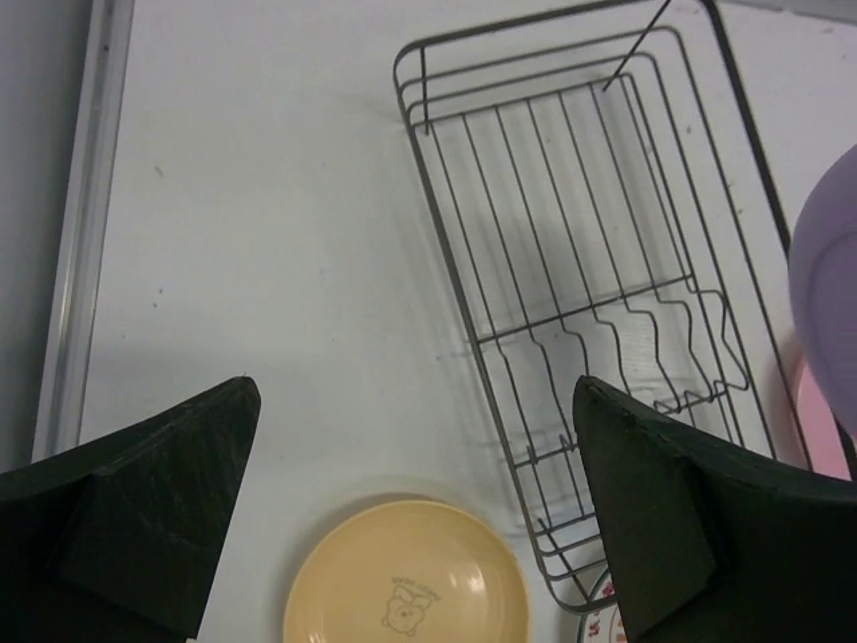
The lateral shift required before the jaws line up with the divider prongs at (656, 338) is 21.1 cm to the right.
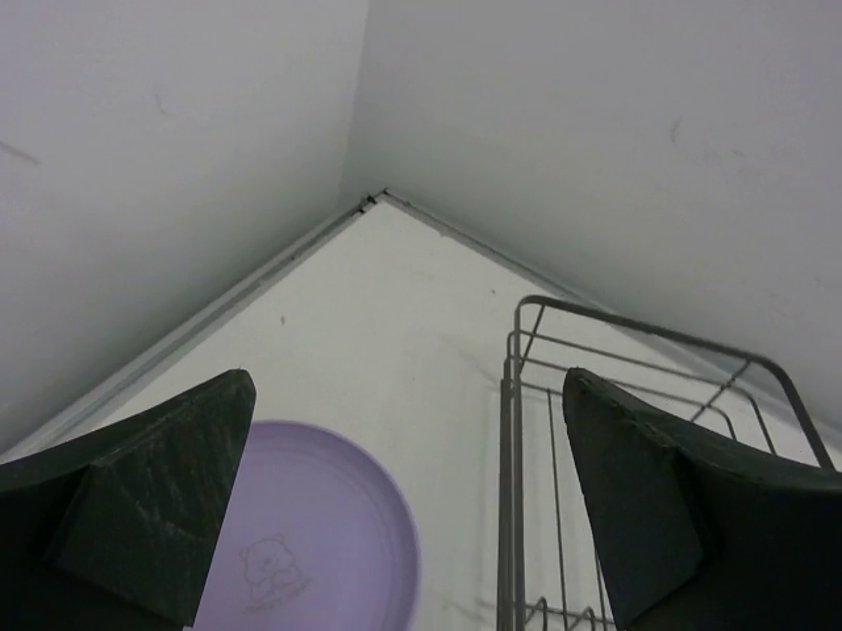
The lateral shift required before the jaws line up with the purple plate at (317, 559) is 6.6 cm to the left.
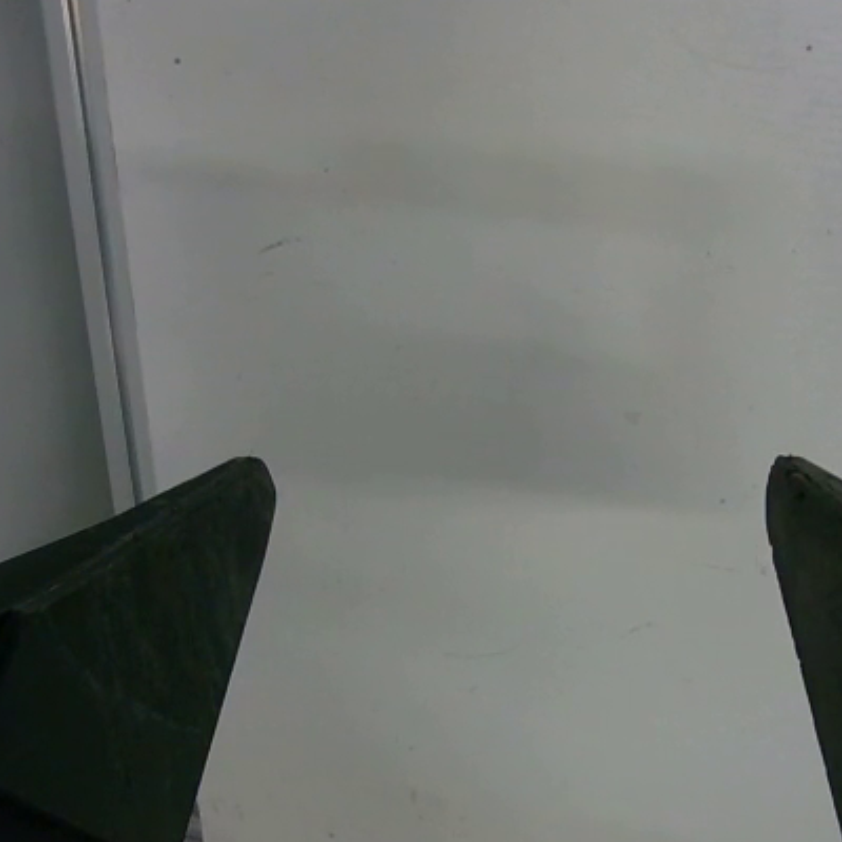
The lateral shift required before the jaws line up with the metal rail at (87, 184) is 14.3 cm to the left.
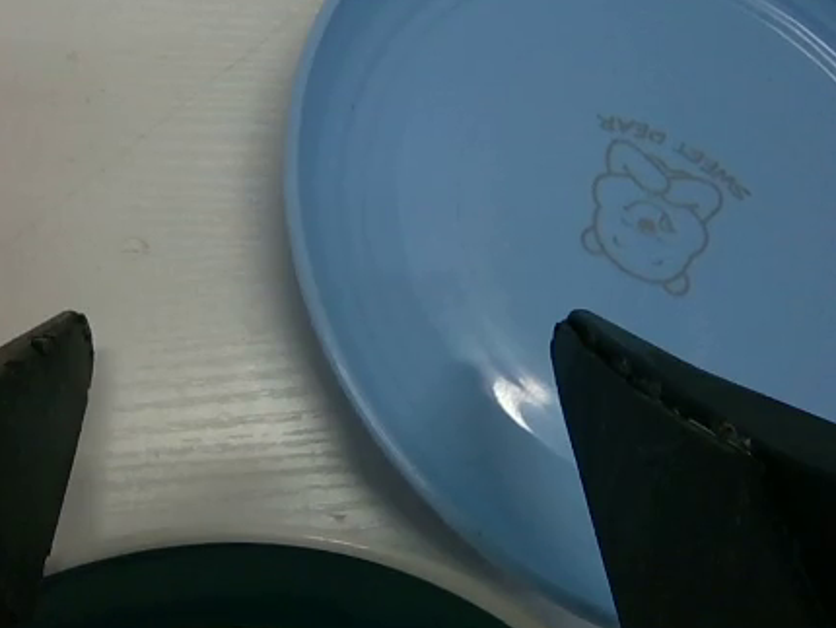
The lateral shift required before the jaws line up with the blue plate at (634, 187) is 8.5 cm to the right.
